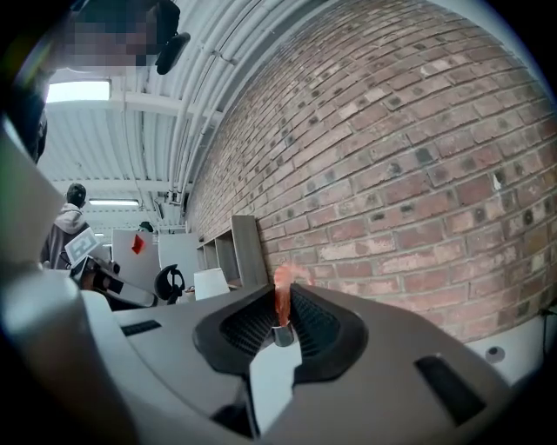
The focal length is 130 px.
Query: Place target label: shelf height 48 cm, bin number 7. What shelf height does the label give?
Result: The label gives a shelf height of 48 cm.
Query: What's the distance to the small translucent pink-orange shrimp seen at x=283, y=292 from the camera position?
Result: 10.3 cm
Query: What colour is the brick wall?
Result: Reddish brown
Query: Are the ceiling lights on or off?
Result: The ceiling lights are on.
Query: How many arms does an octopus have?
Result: An octopus has eight arms.
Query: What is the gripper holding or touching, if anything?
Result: A small pink-orange object that looks like a shrimp
